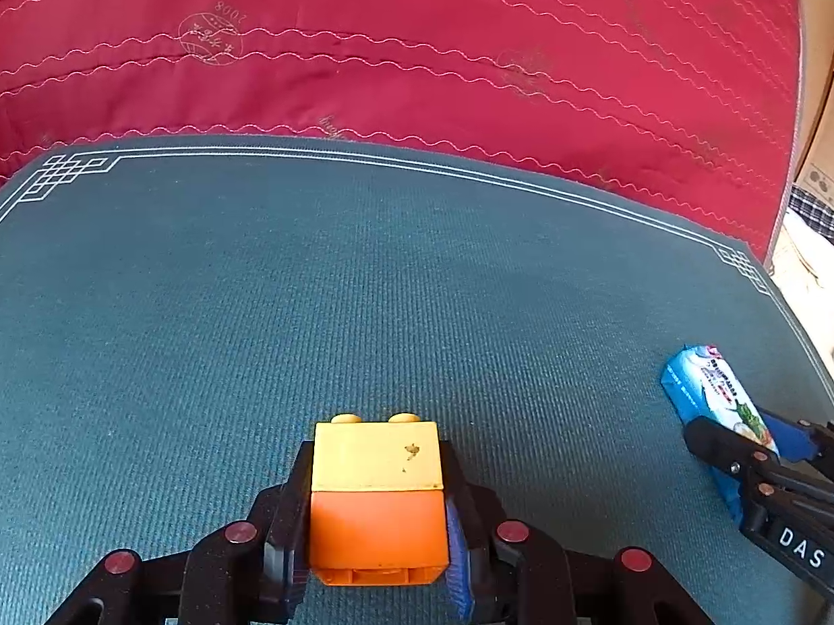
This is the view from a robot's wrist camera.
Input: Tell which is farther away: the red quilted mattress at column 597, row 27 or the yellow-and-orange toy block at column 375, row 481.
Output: the red quilted mattress
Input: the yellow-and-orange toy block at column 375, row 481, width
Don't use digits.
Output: three centimetres
